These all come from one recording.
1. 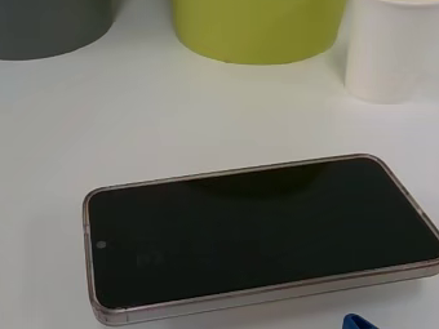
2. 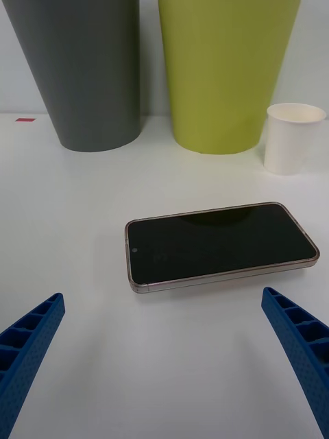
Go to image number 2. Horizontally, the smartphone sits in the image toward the right.
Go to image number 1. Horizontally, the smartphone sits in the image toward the left.
